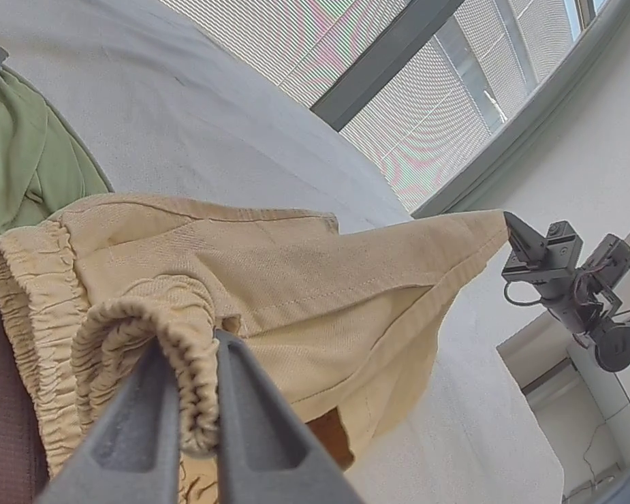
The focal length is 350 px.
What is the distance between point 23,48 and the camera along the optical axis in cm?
18.9

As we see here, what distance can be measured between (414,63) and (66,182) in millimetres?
1609

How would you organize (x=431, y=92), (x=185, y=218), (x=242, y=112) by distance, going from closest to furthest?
1. (x=185, y=218)
2. (x=242, y=112)
3. (x=431, y=92)

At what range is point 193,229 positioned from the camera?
24.6cm

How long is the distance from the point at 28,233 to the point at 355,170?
1081mm

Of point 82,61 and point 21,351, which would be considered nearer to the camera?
point 21,351

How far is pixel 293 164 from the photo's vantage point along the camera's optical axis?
0.615 m

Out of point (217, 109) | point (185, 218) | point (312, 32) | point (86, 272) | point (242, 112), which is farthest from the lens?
point (312, 32)

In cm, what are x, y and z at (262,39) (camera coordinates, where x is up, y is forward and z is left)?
(76.3, 112.4, 15.3)

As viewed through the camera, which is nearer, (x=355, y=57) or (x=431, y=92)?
(x=355, y=57)

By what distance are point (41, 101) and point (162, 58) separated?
34.2 centimetres

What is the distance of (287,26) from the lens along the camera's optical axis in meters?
1.130

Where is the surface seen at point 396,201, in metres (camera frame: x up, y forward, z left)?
(0.189, 1.439, -0.326)

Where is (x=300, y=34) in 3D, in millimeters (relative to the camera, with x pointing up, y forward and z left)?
(804, 1183, 11)

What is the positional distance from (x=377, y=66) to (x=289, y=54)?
381 millimetres

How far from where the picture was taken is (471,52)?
5.035 feet

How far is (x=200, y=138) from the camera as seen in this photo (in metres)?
0.376

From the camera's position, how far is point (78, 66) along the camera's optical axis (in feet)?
0.809

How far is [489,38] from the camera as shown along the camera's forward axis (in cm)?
152.3

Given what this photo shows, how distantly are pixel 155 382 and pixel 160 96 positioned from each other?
1.245ft

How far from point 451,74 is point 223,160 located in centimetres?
159.6

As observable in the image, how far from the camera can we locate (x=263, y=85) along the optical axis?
915mm
